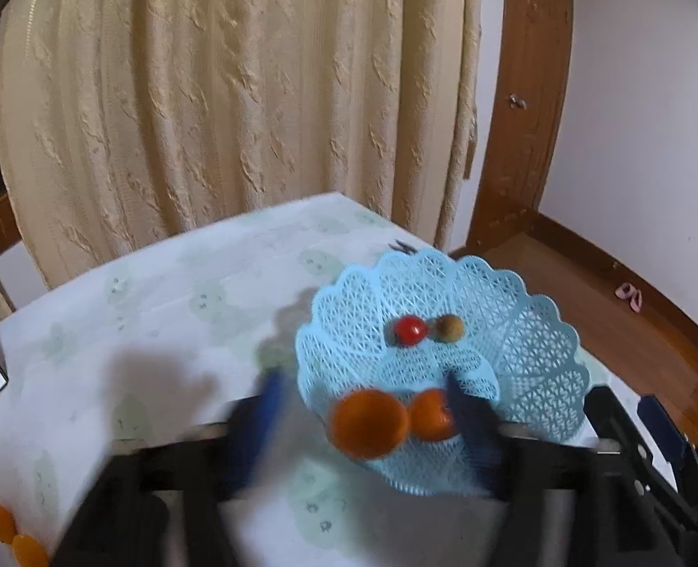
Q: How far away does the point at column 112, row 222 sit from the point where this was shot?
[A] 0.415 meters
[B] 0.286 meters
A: A
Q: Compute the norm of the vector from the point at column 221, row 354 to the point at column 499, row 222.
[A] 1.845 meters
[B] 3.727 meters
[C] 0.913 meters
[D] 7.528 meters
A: A
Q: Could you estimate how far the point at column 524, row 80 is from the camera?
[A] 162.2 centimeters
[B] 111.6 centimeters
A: B
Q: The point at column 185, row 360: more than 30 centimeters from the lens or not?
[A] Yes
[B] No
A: B
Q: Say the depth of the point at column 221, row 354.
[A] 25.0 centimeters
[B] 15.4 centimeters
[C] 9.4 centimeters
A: A
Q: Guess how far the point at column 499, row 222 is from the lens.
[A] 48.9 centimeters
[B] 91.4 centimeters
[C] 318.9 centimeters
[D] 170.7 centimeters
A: D
